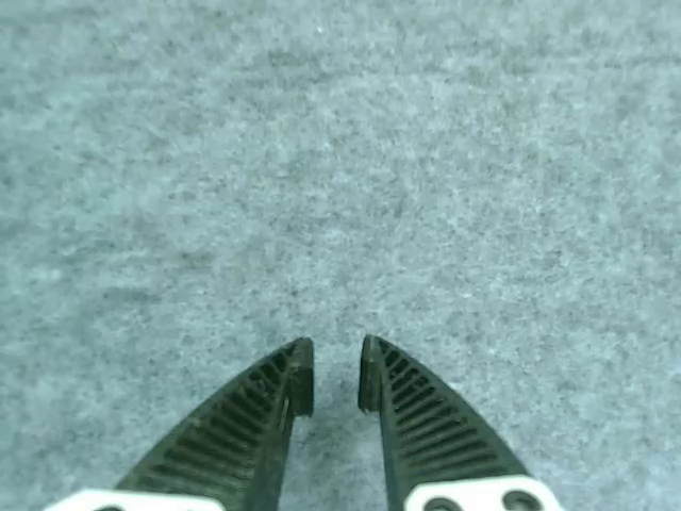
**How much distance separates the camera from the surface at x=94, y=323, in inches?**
~6.2in

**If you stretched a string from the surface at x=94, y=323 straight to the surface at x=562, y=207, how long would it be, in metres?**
~0.164m

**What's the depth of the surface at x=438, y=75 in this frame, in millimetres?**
~174mm

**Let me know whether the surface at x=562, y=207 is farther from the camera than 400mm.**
No

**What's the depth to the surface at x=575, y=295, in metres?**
~0.167m

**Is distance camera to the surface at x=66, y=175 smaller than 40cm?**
Yes

